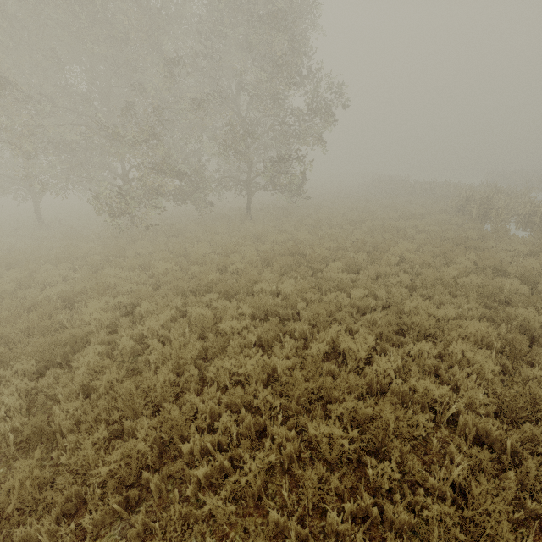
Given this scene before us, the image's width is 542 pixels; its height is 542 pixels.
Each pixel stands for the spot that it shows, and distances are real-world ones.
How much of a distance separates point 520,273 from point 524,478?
719 cm

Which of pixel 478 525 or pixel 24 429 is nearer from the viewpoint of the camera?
pixel 478 525

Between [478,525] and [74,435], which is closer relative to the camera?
[478,525]

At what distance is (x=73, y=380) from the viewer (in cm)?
486

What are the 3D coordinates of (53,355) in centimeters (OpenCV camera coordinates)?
(-440, 171, 549)

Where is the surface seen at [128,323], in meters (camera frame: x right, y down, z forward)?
(-3.57, 1.30, 6.78)

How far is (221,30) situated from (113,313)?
12846mm

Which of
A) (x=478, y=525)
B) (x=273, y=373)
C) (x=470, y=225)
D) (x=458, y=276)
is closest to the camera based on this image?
(x=478, y=525)

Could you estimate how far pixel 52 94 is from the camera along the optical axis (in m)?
13.2

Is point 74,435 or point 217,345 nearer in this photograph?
point 74,435

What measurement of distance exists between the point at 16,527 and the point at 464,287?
10.1 m

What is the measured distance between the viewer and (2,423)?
4082 mm

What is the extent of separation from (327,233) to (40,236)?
1580 centimetres

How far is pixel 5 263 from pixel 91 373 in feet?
30.4

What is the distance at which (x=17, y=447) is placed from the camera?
12.6ft

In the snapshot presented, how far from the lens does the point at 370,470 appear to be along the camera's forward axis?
10.8 ft

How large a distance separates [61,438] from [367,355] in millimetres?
5158

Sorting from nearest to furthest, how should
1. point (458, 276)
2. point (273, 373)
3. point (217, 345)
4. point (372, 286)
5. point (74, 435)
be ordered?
point (74, 435)
point (273, 373)
point (217, 345)
point (372, 286)
point (458, 276)

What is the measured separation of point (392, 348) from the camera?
18.4 feet

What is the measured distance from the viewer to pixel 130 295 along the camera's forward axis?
7930 mm

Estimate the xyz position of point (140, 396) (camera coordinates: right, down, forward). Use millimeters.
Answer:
(-2161, 2077, 4477)

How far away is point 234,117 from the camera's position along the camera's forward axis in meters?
16.9

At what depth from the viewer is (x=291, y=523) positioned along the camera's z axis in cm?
280
